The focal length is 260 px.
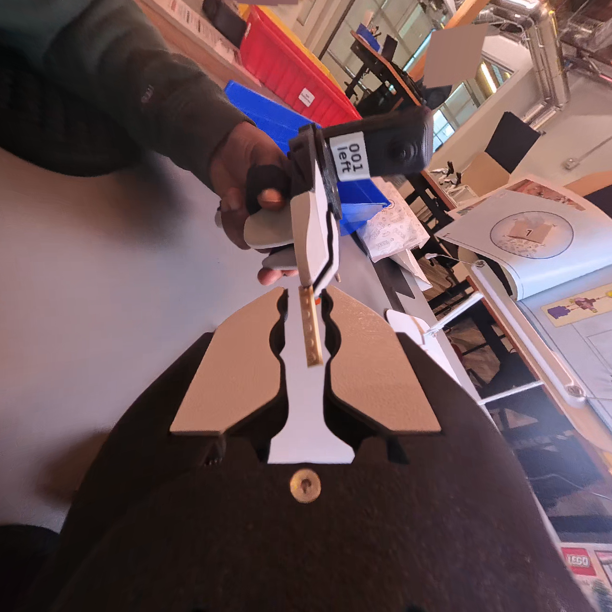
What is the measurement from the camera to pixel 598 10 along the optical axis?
289.2 cm

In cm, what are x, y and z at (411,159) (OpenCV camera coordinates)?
(8.4, -11.8, 20.6)

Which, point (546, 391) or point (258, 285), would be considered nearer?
point (258, 285)

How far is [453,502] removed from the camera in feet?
0.156

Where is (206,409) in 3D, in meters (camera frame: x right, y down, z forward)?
(-0.026, 0.027, 0.068)

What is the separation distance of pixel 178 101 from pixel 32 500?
0.928 ft

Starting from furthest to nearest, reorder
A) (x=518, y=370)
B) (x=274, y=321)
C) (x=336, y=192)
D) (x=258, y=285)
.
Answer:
(x=518, y=370) > (x=258, y=285) > (x=336, y=192) > (x=274, y=321)

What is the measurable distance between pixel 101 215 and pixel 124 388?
0.522 ft

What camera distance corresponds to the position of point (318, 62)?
3.488 ft

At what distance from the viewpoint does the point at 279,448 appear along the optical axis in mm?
213

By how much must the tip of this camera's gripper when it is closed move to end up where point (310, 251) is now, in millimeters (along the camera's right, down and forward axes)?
(3, -22, -1)

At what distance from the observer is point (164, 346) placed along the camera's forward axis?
0.660 feet

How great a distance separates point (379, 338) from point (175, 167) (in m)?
0.356

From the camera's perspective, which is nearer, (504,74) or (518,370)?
(518,370)

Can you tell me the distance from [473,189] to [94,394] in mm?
2439

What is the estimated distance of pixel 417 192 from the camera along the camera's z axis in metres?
2.355

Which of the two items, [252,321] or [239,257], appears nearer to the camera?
[252,321]

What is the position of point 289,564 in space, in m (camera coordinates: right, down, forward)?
(-0.003, 0.041, 0.040)

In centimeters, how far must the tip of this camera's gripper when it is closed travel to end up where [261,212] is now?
6.9

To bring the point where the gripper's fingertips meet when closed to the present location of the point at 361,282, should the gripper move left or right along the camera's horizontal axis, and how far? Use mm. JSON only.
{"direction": "right", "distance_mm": 104}

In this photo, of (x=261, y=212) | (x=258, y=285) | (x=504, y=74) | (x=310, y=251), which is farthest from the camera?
(x=504, y=74)

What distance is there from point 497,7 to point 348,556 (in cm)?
573.2

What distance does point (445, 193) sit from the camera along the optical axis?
1845 mm

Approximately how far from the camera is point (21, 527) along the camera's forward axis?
0.115m

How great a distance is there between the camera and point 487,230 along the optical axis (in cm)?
36.1

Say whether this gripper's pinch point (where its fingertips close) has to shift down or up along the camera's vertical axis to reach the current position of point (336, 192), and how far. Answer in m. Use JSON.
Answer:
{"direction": "up", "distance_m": 0.091}

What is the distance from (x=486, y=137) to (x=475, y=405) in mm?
5829
